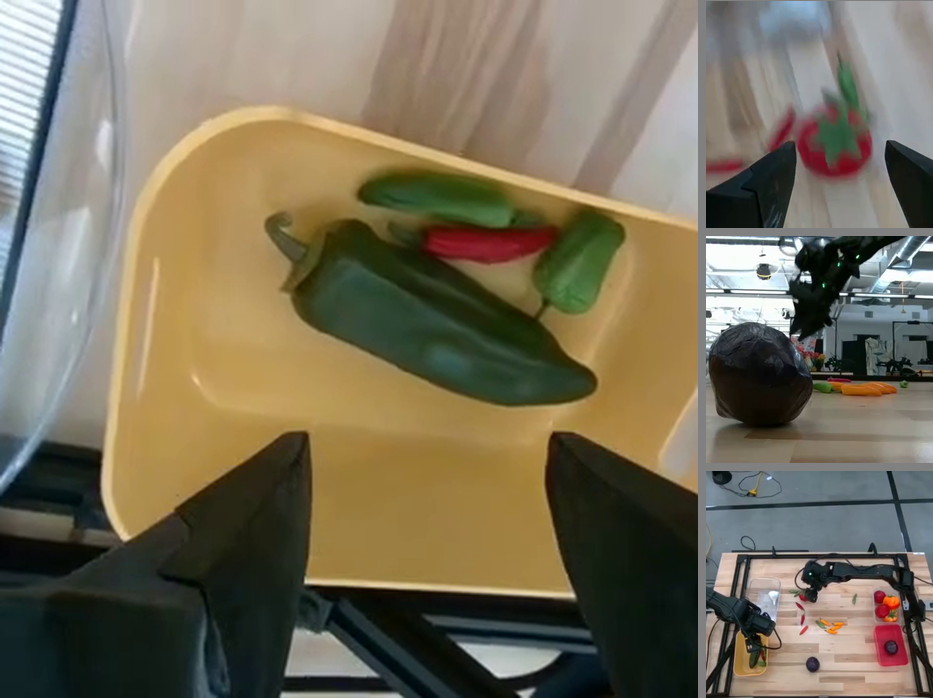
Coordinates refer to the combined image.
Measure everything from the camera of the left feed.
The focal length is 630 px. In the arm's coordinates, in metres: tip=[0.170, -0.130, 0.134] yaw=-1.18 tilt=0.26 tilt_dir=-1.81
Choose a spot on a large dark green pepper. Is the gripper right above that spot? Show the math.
Large dark green pepper: at (437, 334)
Where the gripper would land: (334, 255)
Offset right in the image ≈ 0.035 m
Offset up in the image ≈ -0.031 m
Image right, in the arm's axes = (cos(yaw), sin(yaw)) = (cos(-1.18), sin(-1.18)) = (0.381, -0.925)
Image up, in the arm's axes = (-sin(yaw), cos(yaw)) = (0.925, 0.381)
Move = offset right × image right + offset up × image up = 0.035 × (0.381, -0.925) + (-0.031) × (0.925, 0.381) = (-0.015, -0.044) m
New position = tip + move = (0.170, -0.130) + (-0.015, -0.044) = (0.155, -0.174) m
Length of the move = √((-0.015)² + (-0.044)²) = 0.046 m
Lined up (within 0.02 m)? 0.046 ≥ 0.02, so no
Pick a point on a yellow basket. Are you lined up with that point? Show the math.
Yellow basket: at (326, 483)
Where the gripper would land: (334, 255)
Offset right in the image ≈ -0.007 m
Offset up in the image ≈ -0.092 m
Image right, in the arm's axes = (cos(yaw), sin(yaw)) = (cos(-1.18), sin(-1.18)) = (0.381, -0.925)
Image up, in the arm's axes = (-sin(yaw), cos(yaw)) = (0.925, 0.381)
Move = offset right × image right + offset up × image up = -0.007 × (0.381, -0.925) + (-0.092) × (0.925, 0.381) = (-0.088, -0.029) m
New position = tip + move = (0.170, -0.130) + (-0.088, -0.029) = (0.082, -0.159) m
Length of the move = √((-0.088)² + (-0.029)²) = 0.093 m
Lined up (within 0.02 m)? 0.093 ≥ 0.02, so no
